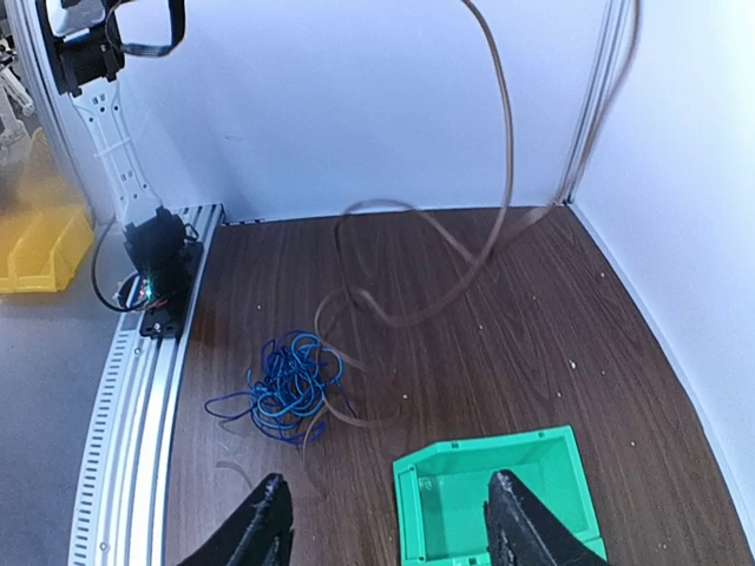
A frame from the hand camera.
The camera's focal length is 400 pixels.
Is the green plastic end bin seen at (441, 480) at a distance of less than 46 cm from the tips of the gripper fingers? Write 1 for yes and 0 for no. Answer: 1
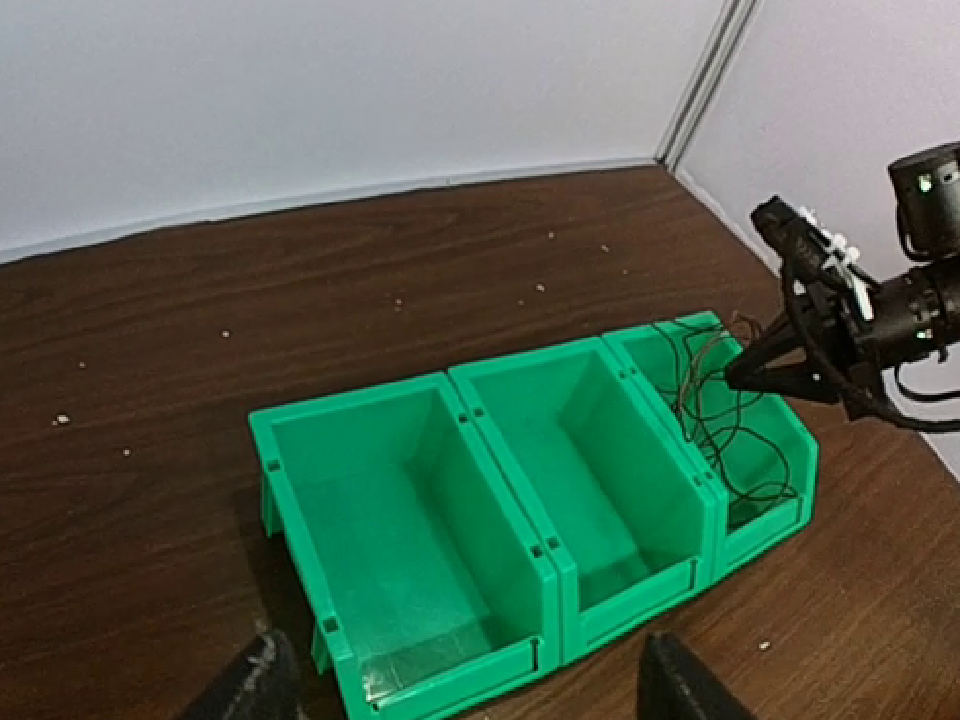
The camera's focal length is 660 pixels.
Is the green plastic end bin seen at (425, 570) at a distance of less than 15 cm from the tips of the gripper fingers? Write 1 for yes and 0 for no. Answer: 0
